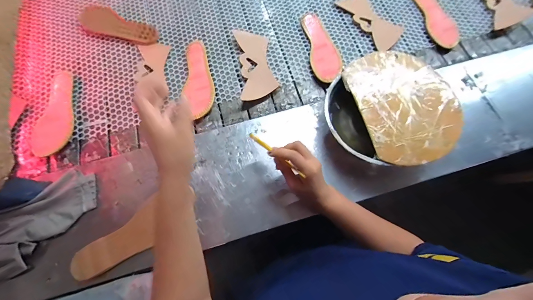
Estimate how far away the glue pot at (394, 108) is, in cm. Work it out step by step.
Endpoints: (324, 112), (463, 112)
Physical size ≈ 28.5 cm
Size in the image = 463 - 324 = 139 px
Focal length ≈ 230 px
Distance from the camera = focal length * physical size / size in the image = 230 * 28.5 / 139 = 47.2 cm
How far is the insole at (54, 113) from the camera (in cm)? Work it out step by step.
Endpoints: (71, 73), (36, 156)
Physical size ≈ 21.8 cm
Size in the image = sqrt((71 - 36)^2 + (156 - 73)^2) = 90 px
Distance from the camera = focal length * physical size / size in the image = 230 * 21.8 / 90 = 55.7 cm
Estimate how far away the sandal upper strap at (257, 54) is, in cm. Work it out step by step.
Endpoints: (244, 30), (252, 100)
Physical size ≈ 18.2 cm
Size in the image = sqrt((252 - 244)^2 + (100 - 30)^2) = 70 px
Distance from the camera = focal length * physical size / size in the image = 230 * 18.2 / 70 = 59.8 cm
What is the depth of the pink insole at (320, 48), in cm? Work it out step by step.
Endpoints: (307, 13), (332, 81)
Physical size ≈ 19.0 cm
Size in the image = sqrt((332 - 307)^2 + (81 - 13)^2) = 72 px
Distance from the camera = focal length * physical size / size in the image = 230 * 19.0 / 72 = 60.7 cm
